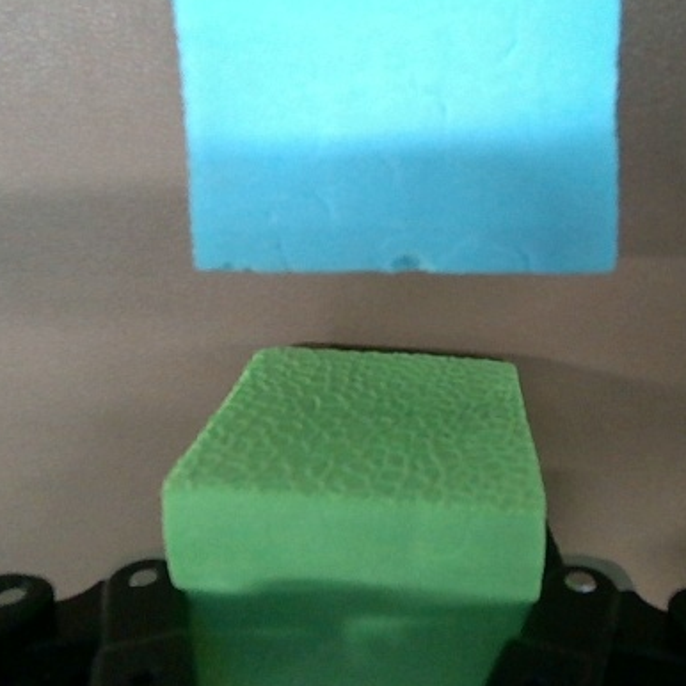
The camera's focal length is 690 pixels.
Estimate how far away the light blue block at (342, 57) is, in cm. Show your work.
True span ≈ 5.6 cm
Endpoints: (180, 57), (617, 57)
Span in the image = 617 − 180 = 437 px
Depth = focal length × true span / span in the image = 690 × 5.6 / 437 = 8.8 cm
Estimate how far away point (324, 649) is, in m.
0.108
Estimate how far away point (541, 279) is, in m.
0.155
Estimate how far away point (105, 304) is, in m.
0.164
